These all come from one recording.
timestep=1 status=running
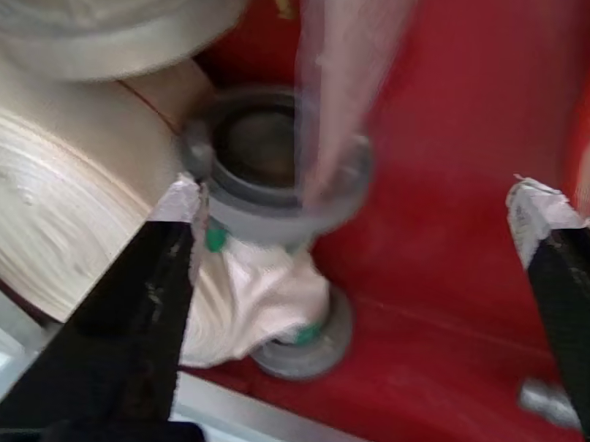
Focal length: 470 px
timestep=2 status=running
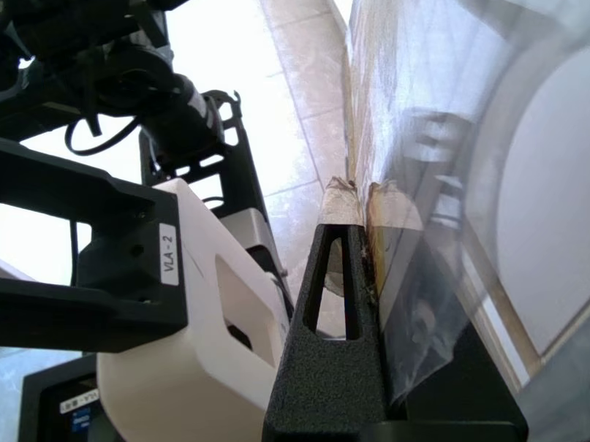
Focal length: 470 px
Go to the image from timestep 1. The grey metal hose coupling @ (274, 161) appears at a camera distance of 253 mm.
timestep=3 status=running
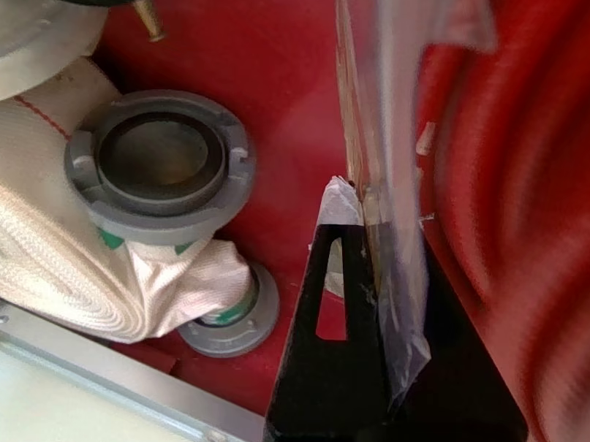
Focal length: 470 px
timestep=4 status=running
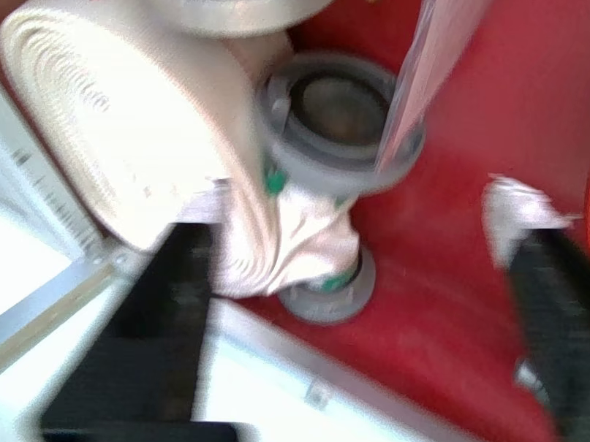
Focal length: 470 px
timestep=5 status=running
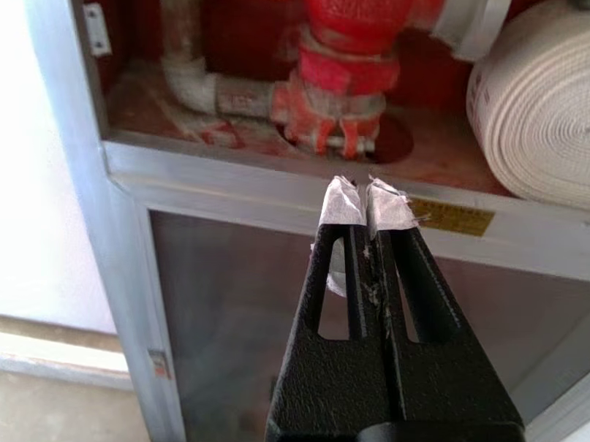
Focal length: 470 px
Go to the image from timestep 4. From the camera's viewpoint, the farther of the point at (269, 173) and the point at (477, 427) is the point at (477, 427).
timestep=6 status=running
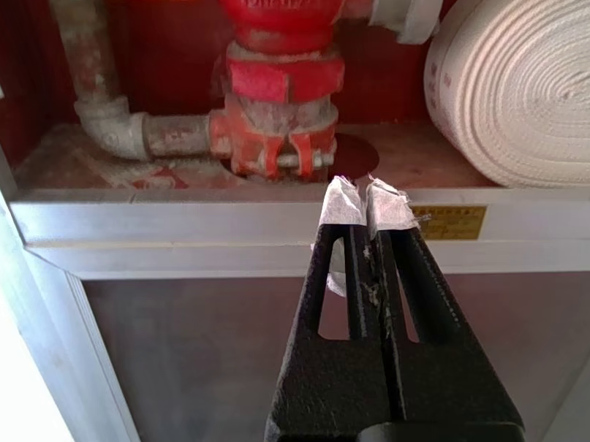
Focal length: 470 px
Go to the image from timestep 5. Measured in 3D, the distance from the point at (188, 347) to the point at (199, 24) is 436 mm.
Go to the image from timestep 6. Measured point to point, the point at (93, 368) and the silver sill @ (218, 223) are 220 mm apart.
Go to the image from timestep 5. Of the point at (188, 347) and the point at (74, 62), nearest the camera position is the point at (74, 62).
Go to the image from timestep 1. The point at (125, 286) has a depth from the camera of 89 mm.
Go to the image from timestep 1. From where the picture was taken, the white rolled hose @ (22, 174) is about 242 mm away.
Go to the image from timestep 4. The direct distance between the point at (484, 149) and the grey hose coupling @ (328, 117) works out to 115 mm.
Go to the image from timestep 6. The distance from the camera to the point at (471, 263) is 384 mm.
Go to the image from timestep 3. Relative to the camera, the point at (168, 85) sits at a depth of 316 mm.
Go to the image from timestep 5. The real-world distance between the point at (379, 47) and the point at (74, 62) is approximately 238 mm.
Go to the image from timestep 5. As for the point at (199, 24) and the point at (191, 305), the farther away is the point at (191, 305).
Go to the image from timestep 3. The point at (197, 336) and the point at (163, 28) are 290 mm apart.
